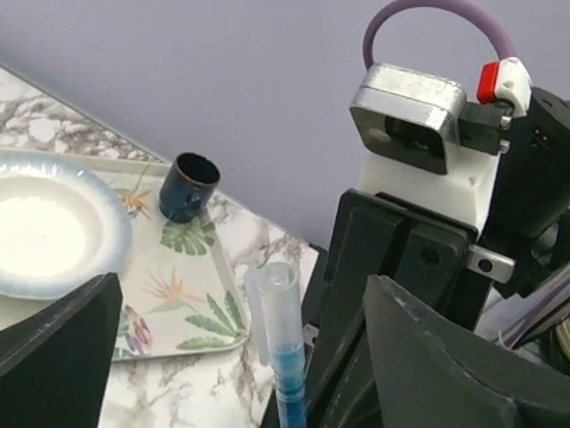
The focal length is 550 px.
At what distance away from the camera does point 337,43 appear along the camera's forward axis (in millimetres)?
733

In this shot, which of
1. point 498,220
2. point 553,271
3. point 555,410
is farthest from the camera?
point 553,271

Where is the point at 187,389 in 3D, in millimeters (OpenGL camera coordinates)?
(-105, -188, -577)

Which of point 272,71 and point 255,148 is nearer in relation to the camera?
point 272,71

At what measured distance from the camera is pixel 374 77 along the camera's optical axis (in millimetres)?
225

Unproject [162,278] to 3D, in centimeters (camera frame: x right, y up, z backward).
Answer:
(-15.0, -7.8, -65.9)

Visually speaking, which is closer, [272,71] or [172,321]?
[172,321]

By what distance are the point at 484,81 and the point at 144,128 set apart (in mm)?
719

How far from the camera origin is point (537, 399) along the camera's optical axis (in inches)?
2.64

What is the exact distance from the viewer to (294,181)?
855 mm

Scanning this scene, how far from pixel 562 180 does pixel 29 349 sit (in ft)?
0.85

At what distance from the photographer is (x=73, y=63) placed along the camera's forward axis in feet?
2.77

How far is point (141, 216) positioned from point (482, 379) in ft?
2.21

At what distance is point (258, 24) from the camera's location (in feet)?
2.44

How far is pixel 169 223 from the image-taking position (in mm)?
730

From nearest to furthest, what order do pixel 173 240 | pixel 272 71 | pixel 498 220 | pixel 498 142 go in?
pixel 498 142
pixel 498 220
pixel 173 240
pixel 272 71

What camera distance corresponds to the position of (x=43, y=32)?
2.711 feet

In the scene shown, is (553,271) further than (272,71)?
No

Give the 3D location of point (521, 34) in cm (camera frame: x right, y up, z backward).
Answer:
(29.2, 22.2, -68.2)

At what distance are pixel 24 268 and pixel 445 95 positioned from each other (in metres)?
0.49

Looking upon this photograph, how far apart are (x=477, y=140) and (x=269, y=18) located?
1.875ft

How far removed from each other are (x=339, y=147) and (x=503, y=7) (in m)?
0.28

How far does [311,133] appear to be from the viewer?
80.6cm
